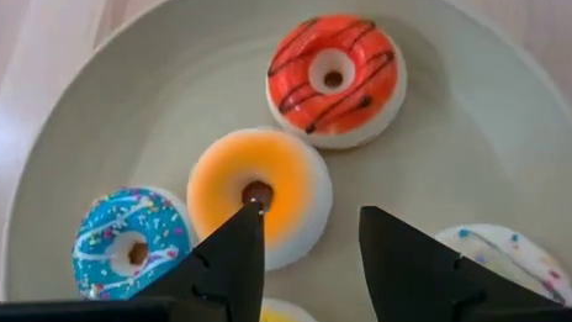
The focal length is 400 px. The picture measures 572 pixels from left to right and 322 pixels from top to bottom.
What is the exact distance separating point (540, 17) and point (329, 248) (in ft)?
0.455

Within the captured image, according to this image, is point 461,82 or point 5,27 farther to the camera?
point 5,27

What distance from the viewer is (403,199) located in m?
0.162

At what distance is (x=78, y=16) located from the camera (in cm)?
22.4

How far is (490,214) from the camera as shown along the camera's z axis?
15.3 cm

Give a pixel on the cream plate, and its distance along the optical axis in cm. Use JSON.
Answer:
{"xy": [524, 136], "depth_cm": 14.9}

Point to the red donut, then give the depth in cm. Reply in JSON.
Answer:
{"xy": [334, 77], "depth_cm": 16.9}

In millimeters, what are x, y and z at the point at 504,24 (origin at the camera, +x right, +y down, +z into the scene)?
(99, -62, 179)

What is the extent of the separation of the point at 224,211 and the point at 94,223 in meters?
0.055

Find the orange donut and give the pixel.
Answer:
(260, 195)

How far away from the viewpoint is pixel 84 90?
18.8 cm

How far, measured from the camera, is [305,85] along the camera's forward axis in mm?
163

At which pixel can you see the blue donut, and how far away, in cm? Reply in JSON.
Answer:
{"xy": [132, 243], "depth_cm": 16.5}

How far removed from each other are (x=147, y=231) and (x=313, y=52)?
9.9 centimetres

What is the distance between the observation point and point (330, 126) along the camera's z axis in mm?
159

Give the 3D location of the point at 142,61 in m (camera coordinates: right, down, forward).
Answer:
(-0.070, -0.049, 0.193)

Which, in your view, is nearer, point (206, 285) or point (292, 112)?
point (206, 285)

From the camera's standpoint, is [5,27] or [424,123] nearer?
[424,123]

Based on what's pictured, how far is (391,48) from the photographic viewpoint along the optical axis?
0.160m

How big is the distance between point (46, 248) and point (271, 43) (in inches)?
5.56

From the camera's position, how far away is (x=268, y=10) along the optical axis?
18.7 centimetres
